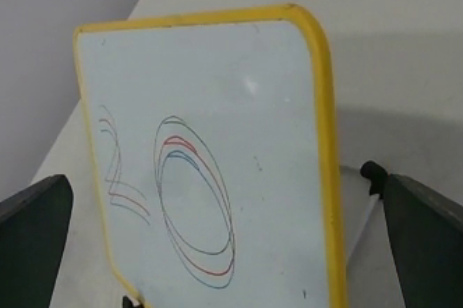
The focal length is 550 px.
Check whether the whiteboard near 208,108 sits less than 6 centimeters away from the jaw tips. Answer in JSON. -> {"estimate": false}
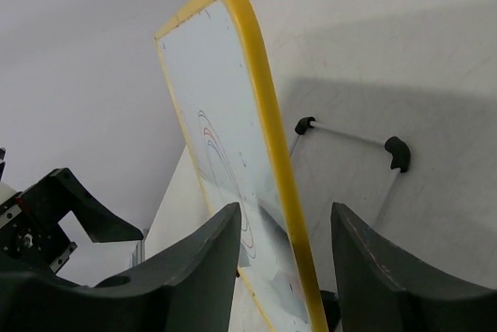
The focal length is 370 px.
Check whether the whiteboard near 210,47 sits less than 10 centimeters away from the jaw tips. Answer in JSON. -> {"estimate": true}
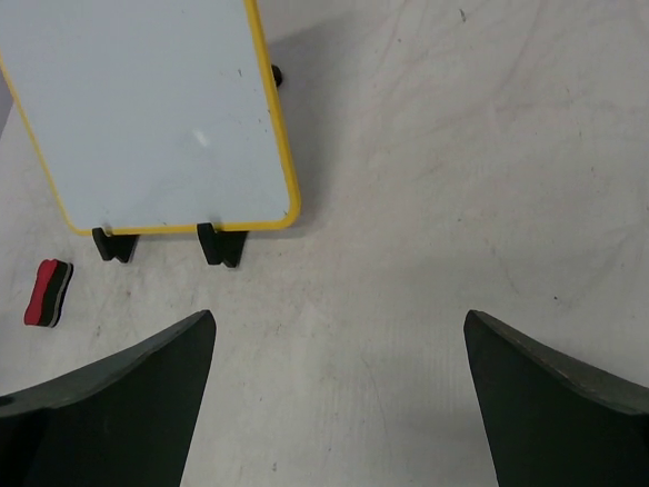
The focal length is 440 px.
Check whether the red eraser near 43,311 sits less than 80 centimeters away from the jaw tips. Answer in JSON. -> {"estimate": true}
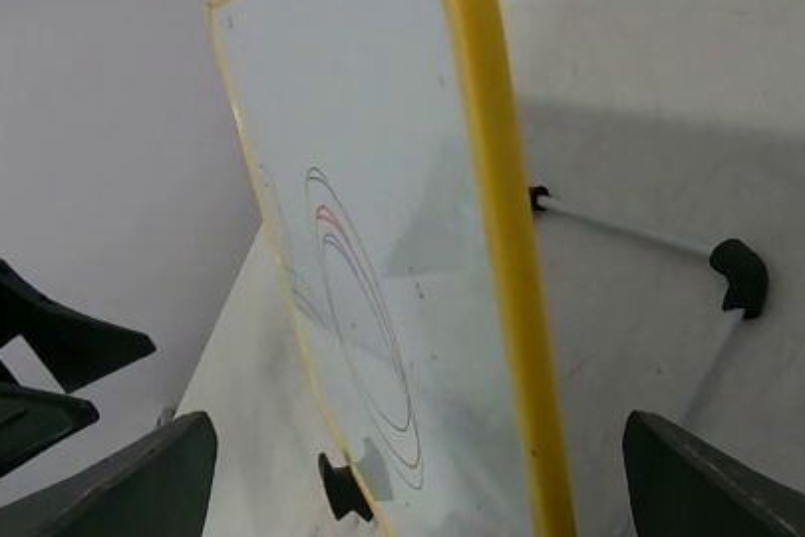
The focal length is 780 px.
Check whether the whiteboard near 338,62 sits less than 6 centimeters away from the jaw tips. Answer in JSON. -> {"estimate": false}
